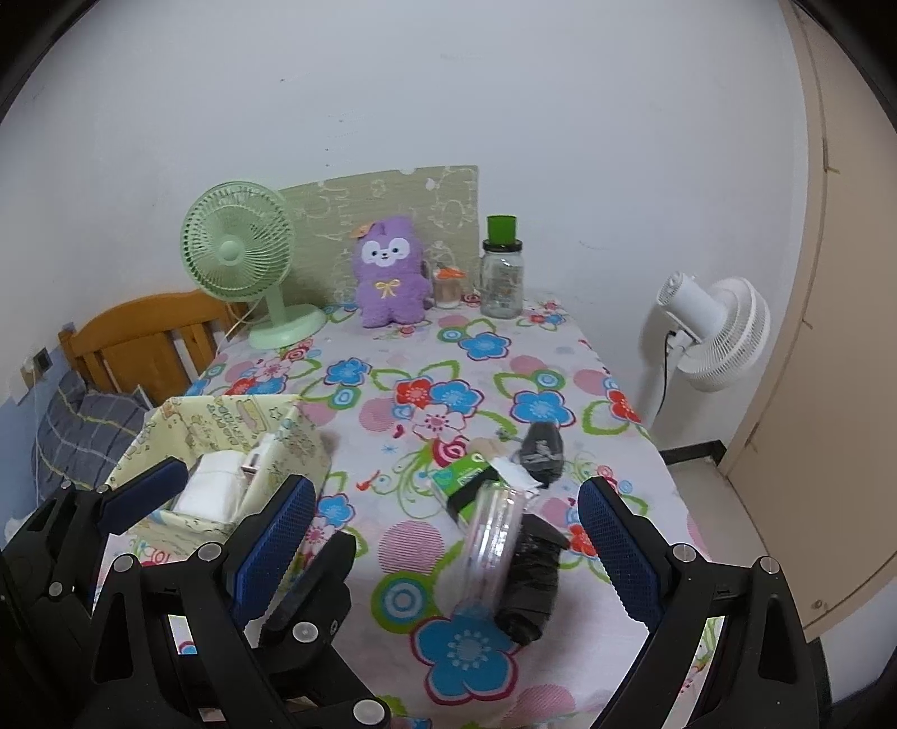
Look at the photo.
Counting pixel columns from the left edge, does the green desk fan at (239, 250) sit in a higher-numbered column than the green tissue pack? No.
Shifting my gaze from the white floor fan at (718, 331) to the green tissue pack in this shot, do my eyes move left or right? Left.
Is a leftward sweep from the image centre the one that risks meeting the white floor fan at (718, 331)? No.
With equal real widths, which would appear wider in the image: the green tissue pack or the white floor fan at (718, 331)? The green tissue pack.
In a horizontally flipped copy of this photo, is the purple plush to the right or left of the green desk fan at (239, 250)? Left.
